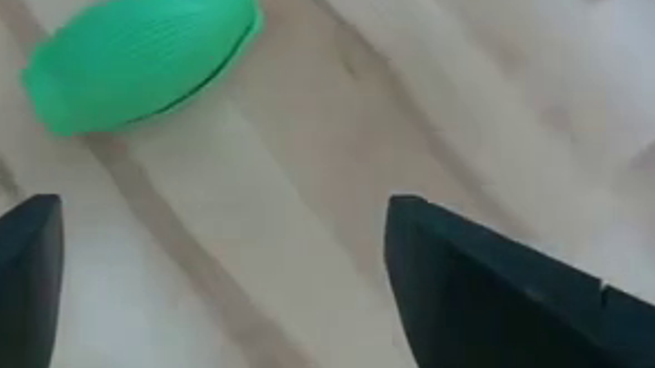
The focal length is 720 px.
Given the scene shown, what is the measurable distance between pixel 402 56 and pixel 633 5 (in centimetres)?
9.1

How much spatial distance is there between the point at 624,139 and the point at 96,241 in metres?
0.21

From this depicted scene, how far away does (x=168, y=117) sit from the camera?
0.929ft

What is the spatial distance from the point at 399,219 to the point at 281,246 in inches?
7.09

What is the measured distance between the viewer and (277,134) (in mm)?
288

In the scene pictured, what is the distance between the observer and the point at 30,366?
0.273 ft

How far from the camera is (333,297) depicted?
288 millimetres

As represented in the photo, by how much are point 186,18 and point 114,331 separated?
12.4 centimetres

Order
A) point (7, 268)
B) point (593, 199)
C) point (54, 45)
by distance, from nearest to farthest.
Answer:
point (7, 268), point (54, 45), point (593, 199)

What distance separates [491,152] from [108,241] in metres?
0.15

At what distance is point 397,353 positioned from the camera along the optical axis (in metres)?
0.29

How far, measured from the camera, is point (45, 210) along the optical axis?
9.4cm

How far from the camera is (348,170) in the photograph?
0.953 ft

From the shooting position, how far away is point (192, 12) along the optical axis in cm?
24.9

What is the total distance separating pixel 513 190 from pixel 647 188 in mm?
49

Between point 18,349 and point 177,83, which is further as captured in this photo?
point 177,83

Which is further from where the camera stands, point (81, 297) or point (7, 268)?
point (81, 297)

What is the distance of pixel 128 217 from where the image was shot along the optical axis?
0.920 feet

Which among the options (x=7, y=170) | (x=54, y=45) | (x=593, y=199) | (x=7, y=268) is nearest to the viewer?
(x=7, y=268)

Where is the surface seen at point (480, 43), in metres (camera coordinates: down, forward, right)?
(-0.056, 0.298, 0.058)

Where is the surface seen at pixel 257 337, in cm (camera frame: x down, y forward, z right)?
(5.8, 28.4, -2.8)

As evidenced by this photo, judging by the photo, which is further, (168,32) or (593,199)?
(593,199)

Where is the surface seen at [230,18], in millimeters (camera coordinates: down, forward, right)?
(-59, 256, -35)
